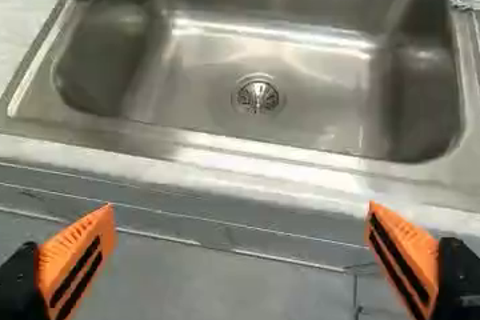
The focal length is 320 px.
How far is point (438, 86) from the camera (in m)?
0.452
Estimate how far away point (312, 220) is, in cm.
39.8
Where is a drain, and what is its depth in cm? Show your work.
Pixel: (256, 96)
Edges: (232, 95), (280, 95)
Size in the image = 280 − 232 = 48 px
Physical size ≈ 9.9 cm
Distance = focal length × physical size ÷ size in the image = 320 × 9.9 ÷ 48 = 66.0 cm
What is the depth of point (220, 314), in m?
1.075
